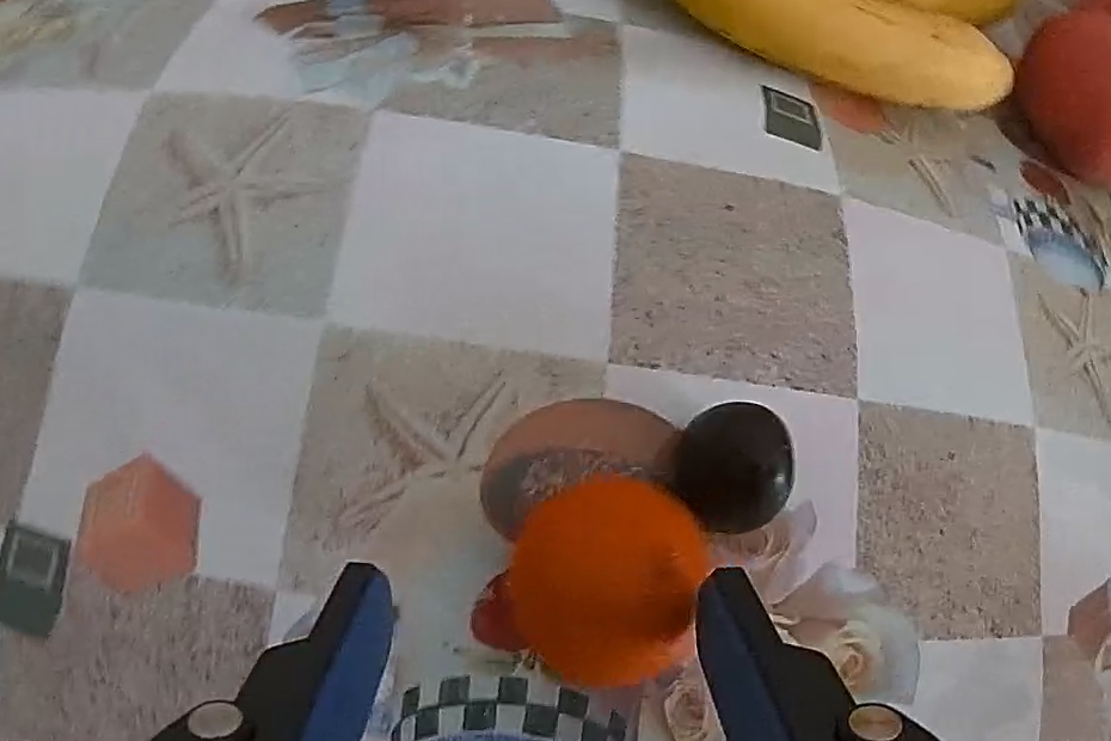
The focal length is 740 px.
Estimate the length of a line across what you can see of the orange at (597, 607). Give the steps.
Actual size: about 4.0 cm
Edge pixels: (577, 685), (633, 478)
Apparent size = sqrt((633 - 577)^2 + (685 - 478)^2) = 214 px
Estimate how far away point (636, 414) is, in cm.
16.9
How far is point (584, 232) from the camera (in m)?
0.183
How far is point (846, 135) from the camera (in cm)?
21.2
